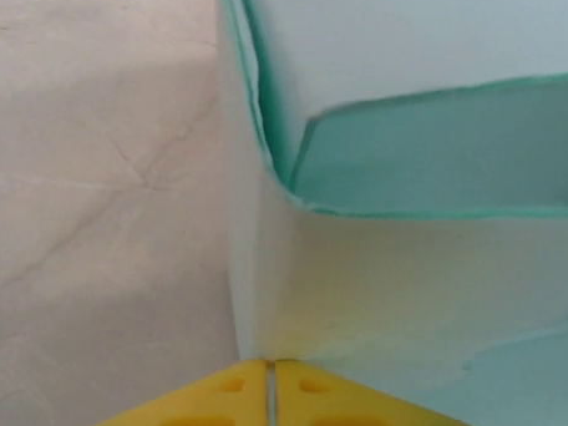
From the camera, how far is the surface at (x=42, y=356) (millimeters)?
136 mm
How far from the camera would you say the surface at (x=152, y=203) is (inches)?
6.3 in
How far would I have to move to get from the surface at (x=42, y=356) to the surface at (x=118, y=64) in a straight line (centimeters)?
11.2 cm
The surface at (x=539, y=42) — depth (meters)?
0.072 m
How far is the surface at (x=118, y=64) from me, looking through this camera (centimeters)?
18.8 cm
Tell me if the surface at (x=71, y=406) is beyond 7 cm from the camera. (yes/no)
yes
